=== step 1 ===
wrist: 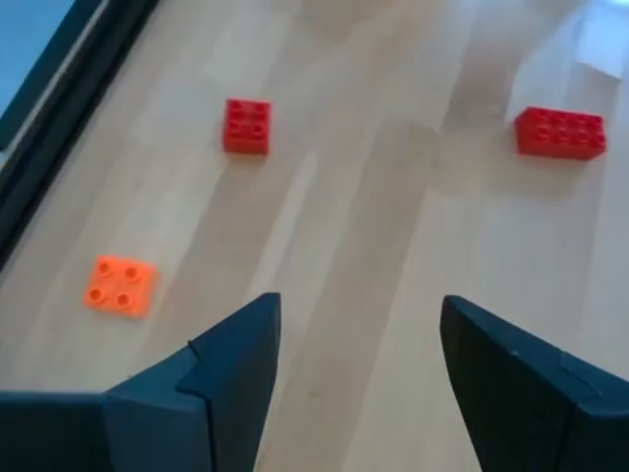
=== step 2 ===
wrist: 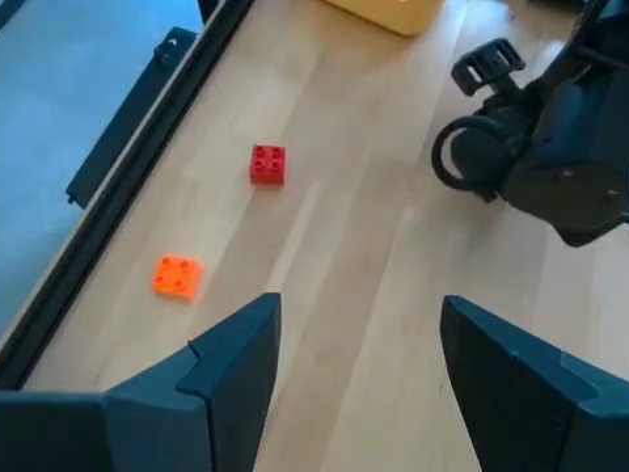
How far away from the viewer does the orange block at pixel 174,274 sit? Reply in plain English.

Looking through the camera, the orange block at pixel 174,274 is about 0.359 m away.

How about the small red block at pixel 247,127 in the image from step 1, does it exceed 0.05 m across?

no

